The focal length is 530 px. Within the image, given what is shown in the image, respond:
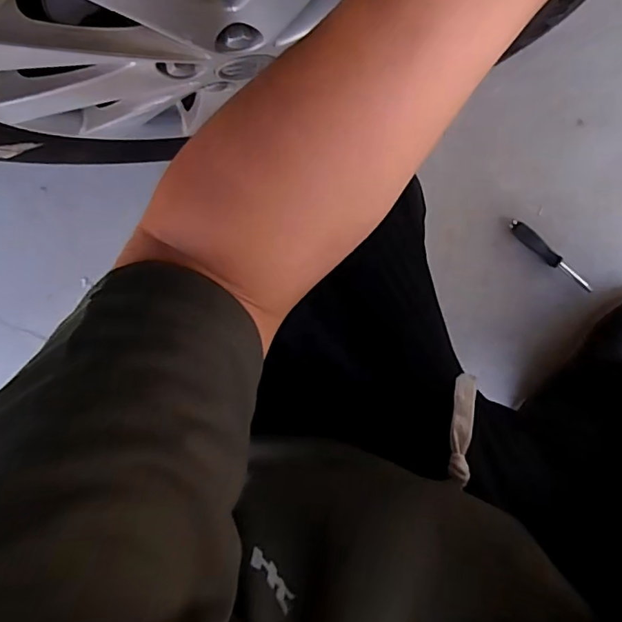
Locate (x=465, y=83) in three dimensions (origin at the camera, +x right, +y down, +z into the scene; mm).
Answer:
(69, -101, 218)

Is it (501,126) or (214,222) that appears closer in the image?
(214,222)

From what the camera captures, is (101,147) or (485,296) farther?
(485,296)

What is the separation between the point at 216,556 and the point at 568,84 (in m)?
0.814

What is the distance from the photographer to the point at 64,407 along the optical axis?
0.609 ft

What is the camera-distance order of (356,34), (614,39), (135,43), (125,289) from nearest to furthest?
(356,34) → (125,289) → (135,43) → (614,39)

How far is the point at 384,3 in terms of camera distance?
0.200 meters

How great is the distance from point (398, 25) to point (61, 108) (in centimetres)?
45.3

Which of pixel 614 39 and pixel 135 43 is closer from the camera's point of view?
pixel 135 43

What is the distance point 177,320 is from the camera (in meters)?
0.218

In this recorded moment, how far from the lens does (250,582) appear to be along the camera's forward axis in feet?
0.707

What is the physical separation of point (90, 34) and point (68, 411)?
301mm

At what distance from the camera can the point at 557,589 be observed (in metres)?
0.342

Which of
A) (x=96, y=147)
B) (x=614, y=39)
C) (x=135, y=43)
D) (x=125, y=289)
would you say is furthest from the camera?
(x=614, y=39)

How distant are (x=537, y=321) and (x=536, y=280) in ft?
0.201

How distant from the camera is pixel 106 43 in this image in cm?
37.4

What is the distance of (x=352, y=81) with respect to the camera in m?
0.214

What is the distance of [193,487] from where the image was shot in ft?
0.622

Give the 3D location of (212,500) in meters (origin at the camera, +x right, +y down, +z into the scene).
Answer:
(-0.032, 0.062, 0.194)

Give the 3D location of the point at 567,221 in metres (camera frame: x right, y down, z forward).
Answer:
(0.392, -0.140, 0.773)

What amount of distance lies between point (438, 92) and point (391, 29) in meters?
0.033

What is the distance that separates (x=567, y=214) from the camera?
30.49 inches

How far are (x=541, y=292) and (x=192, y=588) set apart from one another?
2.350ft
